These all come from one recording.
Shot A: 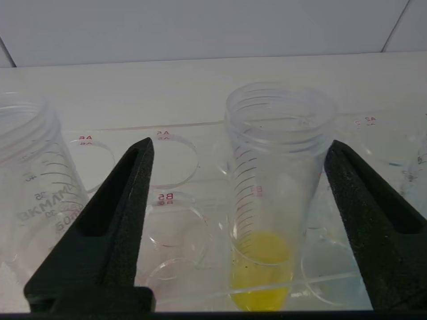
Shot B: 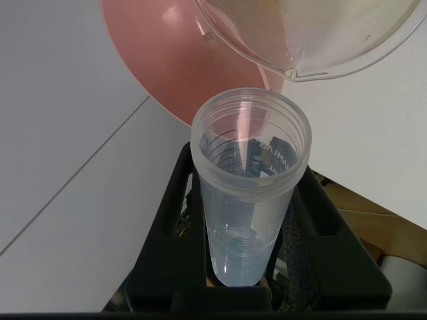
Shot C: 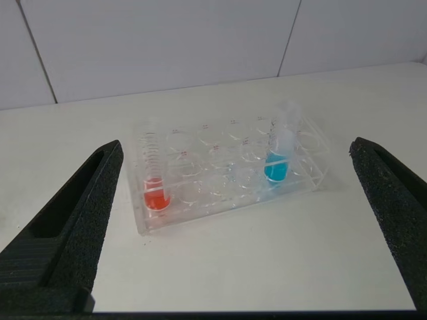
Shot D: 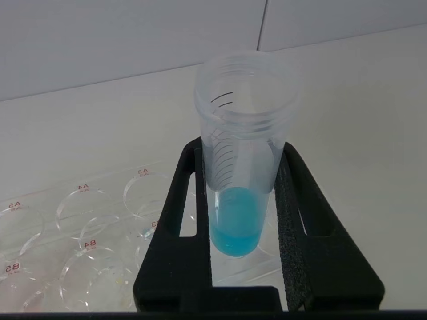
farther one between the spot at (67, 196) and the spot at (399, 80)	the spot at (399, 80)
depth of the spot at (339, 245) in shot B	7.3 cm
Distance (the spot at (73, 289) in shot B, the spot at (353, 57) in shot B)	48.7 cm
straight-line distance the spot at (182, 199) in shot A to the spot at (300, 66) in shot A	19.1 cm
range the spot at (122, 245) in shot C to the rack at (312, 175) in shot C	27.4 cm
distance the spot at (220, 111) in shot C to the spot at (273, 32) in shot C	16.3 cm
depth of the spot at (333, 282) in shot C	31.7 cm
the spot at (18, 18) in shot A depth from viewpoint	24.9 cm
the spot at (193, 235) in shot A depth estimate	17.8 cm
